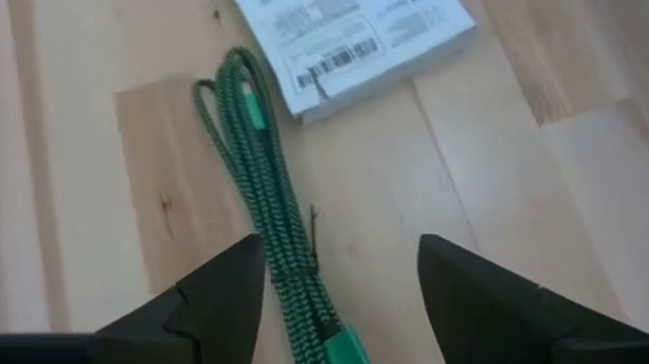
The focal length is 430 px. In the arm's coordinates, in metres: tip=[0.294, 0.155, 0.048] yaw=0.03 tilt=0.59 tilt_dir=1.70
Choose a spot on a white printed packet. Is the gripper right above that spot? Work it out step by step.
White printed packet: at (335, 6)
Spot straight below the gripper: (340, 258)
Gap right in the image: about -0.001 m
Gap up in the image: about 0.106 m
Image right, in the arm's axes = (cos(yaw), sin(yaw)) = (cos(0.03), sin(0.03)) = (1.000, 0.030)
Image up, in the arm's axes = (-sin(yaw), cos(yaw)) = (-0.030, 1.000)
Move = gap right * image right + gap up * image up = -0.001 * (1.000, 0.030) + 0.106 * (-0.030, 1.000) = (-0.004, 0.106) m
New position = tip + move = (0.294, 0.155) + (-0.004, 0.106) = (0.290, 0.261) m
Length of the move = sqrt((-0.004)^2 + 0.106^2) = 0.106 m
Lined up (within 0.02 m)? 0.106 >= 0.02, so no
